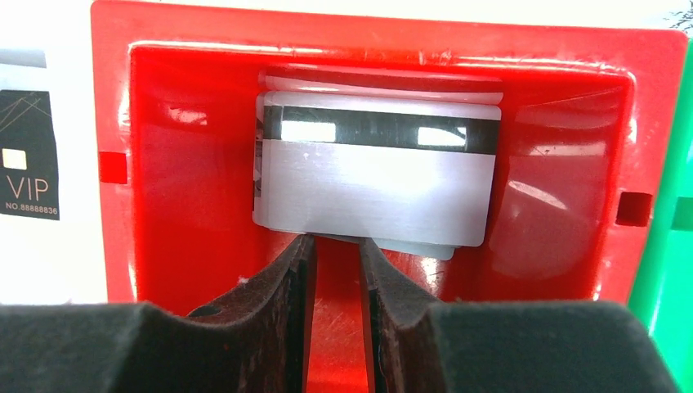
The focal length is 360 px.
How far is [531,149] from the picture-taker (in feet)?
0.354

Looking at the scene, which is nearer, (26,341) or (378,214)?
(26,341)

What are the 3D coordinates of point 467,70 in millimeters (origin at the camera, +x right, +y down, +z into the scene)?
(23, -25, 70)

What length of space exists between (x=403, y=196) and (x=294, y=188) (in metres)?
0.043

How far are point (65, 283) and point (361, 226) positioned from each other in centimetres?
15.1

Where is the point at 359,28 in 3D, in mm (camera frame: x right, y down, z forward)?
(2, -33, 69)

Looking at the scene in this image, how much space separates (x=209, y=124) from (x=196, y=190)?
20mm

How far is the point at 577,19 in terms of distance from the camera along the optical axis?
0.135 m

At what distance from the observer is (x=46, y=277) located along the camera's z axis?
173 mm

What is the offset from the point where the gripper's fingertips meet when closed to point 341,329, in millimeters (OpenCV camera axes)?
(2, 42, 15)

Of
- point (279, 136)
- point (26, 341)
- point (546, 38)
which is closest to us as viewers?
point (26, 341)

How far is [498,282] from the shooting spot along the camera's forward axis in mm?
128

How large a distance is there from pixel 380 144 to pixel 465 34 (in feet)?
0.225

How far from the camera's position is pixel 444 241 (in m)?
0.141

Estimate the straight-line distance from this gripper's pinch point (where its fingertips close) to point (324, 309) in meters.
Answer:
0.035

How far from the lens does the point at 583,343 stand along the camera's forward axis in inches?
1.22

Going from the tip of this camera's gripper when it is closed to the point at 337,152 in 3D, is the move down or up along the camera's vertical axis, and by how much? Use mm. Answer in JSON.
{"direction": "up", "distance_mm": 36}

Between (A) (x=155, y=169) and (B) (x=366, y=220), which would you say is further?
(B) (x=366, y=220)

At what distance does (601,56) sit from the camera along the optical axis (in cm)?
6.7

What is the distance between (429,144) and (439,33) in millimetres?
68

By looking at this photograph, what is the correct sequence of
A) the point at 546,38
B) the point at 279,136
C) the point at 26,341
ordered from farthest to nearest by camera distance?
1. the point at 279,136
2. the point at 546,38
3. the point at 26,341

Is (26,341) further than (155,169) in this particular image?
No

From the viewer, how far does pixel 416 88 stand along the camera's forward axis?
0.126 metres

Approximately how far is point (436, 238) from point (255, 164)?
7.8 centimetres

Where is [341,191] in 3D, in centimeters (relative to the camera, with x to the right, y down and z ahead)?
(-0.3, -0.3, 13.9)

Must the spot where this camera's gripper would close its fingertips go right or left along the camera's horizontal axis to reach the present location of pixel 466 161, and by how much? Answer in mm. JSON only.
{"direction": "right", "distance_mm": 50}

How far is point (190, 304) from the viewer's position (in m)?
0.110
